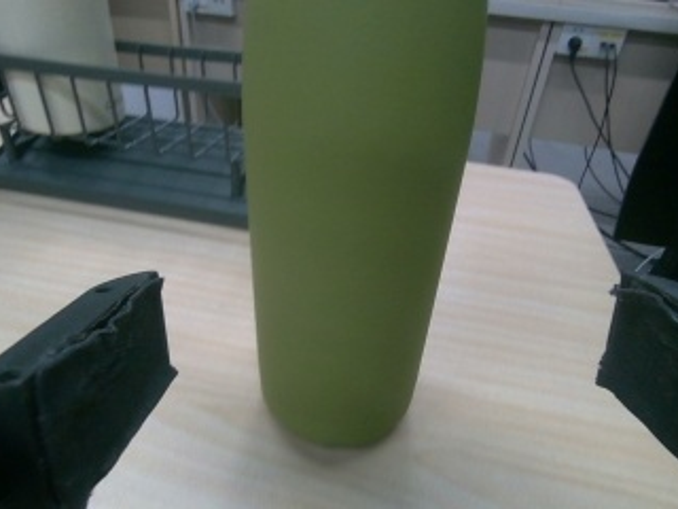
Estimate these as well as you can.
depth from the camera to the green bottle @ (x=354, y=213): 0.13 m.
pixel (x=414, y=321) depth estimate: 0.17 m.
